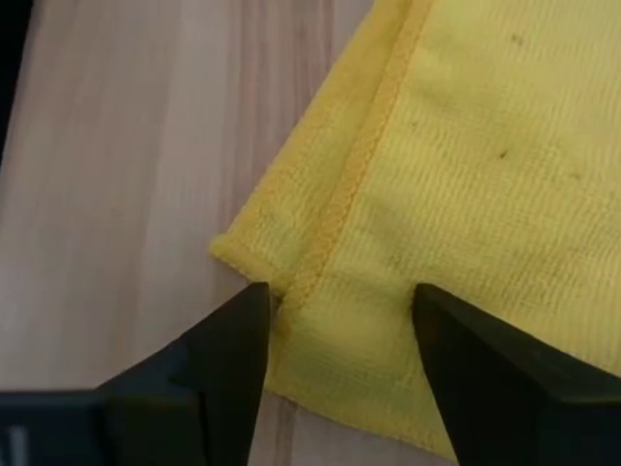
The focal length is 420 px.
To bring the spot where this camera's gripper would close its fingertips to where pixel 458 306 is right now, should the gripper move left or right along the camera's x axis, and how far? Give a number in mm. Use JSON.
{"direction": "right", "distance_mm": 20}

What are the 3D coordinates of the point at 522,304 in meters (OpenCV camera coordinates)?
(0.054, 0.018, 0.107)

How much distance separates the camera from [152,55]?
0.12m

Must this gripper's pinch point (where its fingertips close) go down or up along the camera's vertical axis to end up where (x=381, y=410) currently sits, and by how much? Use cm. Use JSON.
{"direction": "down", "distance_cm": 2.7}

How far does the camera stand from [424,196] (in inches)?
4.35

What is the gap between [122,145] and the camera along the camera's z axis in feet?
0.40

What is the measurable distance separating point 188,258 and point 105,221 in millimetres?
26

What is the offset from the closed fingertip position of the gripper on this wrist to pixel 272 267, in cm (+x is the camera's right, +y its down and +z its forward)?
(-2.1, -1.0, 0.3)

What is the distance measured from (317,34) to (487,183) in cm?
6.4

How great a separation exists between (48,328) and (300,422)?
2.88 inches

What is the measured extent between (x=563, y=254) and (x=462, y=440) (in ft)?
0.18

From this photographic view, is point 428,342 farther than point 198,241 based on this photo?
No

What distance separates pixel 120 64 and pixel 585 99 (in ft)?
0.43

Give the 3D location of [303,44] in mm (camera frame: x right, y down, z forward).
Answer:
(-2, -55, 123)

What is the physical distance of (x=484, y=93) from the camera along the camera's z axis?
0.379 feet

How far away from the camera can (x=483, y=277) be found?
108mm

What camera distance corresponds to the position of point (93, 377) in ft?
0.37

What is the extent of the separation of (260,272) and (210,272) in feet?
0.05

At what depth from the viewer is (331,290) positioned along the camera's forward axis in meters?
0.11

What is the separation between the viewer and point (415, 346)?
0.352 feet

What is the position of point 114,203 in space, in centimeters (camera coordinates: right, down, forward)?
(-5.5, -0.8, 11.9)

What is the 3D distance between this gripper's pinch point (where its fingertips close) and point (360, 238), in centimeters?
1.7

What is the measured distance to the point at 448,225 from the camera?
10.9 cm

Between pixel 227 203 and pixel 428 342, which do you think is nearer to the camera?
pixel 428 342
